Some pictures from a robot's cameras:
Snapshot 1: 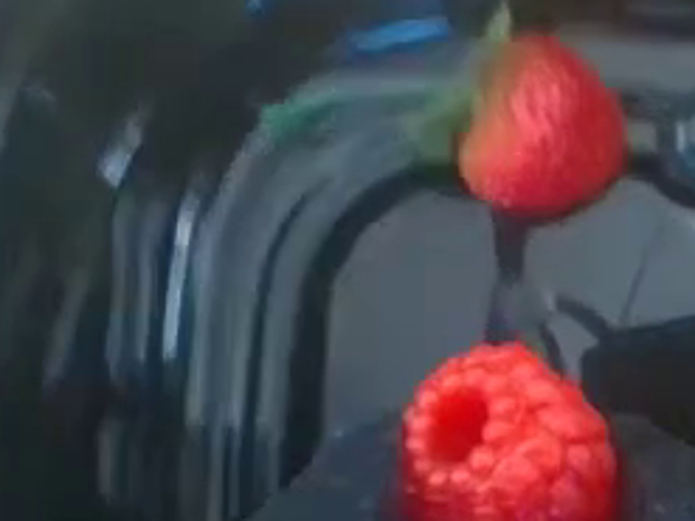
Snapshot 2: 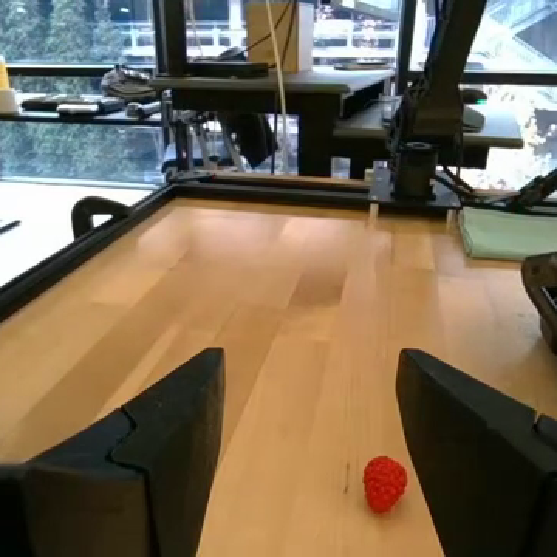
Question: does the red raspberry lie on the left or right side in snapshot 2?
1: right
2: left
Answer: 1

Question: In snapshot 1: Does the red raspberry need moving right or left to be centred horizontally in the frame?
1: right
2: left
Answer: 2

